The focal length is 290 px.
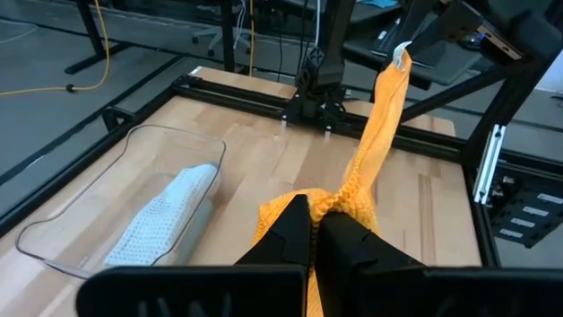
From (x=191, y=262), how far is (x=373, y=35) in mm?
879

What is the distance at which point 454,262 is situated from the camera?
0.453 metres

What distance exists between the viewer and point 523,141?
6.371 feet

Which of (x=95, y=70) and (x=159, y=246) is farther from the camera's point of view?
(x=95, y=70)

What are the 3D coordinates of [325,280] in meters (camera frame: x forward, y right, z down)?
(0.080, 0.012, 0.034)

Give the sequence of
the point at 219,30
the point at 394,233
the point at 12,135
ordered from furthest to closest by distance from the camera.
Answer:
1. the point at 219,30
2. the point at 12,135
3. the point at 394,233

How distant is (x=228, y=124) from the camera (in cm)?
68.5

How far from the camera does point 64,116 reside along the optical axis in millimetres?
2042

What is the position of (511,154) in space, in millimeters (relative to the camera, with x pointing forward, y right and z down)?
(603, 484, -9)

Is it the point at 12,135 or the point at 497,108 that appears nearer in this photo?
the point at 497,108

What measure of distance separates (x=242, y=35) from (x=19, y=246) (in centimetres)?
247.2

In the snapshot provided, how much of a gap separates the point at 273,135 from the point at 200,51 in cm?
255.8

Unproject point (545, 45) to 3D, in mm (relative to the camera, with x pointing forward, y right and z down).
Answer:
(246, 225, -96)

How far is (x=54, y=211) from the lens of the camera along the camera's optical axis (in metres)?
0.476

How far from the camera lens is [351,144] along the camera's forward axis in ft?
2.165

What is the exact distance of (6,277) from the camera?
1.295 feet

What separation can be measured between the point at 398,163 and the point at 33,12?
4596 millimetres

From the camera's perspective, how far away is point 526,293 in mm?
35

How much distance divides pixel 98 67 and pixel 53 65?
397 mm

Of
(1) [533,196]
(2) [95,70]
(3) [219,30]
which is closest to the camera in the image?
(1) [533,196]

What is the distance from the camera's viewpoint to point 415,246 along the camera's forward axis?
1.543 feet

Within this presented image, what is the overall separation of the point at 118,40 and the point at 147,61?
55.8cm
